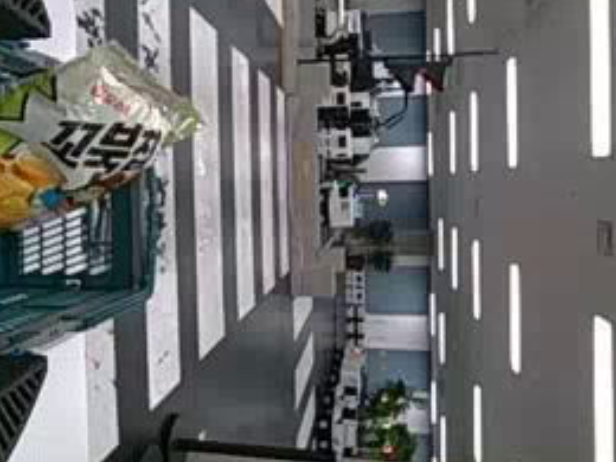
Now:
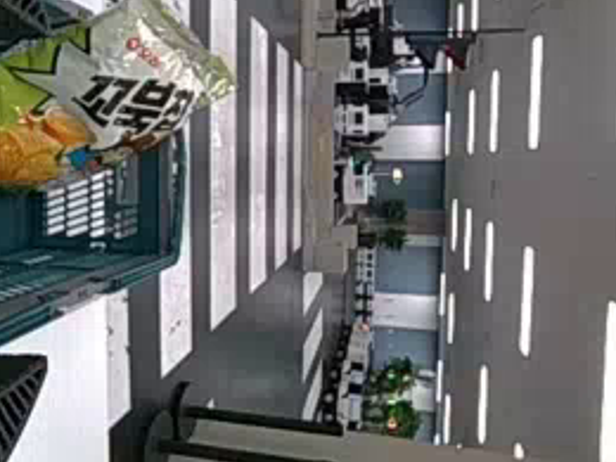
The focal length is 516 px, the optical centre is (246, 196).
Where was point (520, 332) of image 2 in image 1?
[510, 351]
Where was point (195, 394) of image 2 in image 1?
[186, 425]
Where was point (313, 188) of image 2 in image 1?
[299, 212]
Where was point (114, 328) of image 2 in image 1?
[100, 361]
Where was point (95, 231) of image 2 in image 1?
[71, 268]
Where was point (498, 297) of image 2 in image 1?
[487, 315]
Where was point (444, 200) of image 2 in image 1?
[430, 219]
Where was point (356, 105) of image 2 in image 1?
[339, 129]
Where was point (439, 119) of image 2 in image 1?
[421, 140]
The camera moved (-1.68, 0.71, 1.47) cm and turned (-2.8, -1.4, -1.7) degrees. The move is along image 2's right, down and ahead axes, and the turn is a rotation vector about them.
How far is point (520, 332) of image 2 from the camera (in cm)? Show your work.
Same point in image 1: (510, 351)
Lens distortion: small
With the camera's turn undone = (510, 351) rotated by (2.8, 1.4, 1.7) degrees = (518, 334)
Parallax in x = 518 - 520 = -2 px, too small to triangulate
Depth by eye ≈ 616.8 cm
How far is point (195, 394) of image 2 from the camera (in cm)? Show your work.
Same point in image 1: (186, 425)
Lens distortion: small
With the camera's turn undone = (186, 425) rotated by (2.8, 1.4, 1.7) degrees = (194, 393)
Parallax in x = 194 - 195 = -1 px, too small to triangulate
Depth by eye ≈ 306.2 cm
